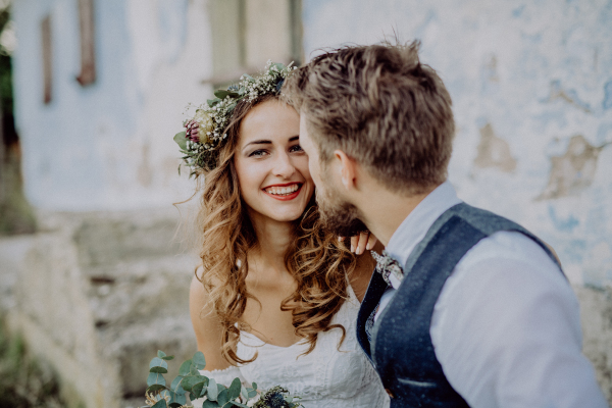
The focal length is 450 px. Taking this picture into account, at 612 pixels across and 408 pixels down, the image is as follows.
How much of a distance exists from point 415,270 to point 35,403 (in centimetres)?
487

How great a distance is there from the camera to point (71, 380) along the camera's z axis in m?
4.18

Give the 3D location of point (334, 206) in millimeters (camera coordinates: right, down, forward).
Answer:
(95, 9, 1536)

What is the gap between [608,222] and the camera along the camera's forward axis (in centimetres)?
205

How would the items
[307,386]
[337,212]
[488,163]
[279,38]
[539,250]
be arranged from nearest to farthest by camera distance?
1. [539,250]
2. [337,212]
3. [307,386]
4. [488,163]
5. [279,38]

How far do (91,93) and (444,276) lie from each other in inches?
298

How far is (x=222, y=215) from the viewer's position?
2244 millimetres

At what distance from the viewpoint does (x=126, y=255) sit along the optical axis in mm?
4414

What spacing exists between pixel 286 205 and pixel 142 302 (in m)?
2.16

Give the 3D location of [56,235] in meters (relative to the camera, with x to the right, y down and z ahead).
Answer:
(-2.48, 0.31, 4.52)

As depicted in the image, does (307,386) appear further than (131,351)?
No

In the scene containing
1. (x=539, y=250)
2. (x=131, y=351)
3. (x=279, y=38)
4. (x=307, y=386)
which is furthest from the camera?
(x=279, y=38)

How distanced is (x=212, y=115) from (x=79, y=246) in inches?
100

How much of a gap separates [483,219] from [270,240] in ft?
4.41

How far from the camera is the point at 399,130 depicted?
1.30 metres

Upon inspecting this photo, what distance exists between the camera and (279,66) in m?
2.22

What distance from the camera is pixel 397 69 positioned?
4.39 feet

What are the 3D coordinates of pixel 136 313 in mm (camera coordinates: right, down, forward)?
(-1345, 869, 3602)

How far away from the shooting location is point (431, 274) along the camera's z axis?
119 cm

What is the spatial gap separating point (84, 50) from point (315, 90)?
22.9 ft

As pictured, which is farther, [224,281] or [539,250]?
[224,281]

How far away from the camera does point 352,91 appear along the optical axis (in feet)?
4.41

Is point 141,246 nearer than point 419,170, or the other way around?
point 419,170
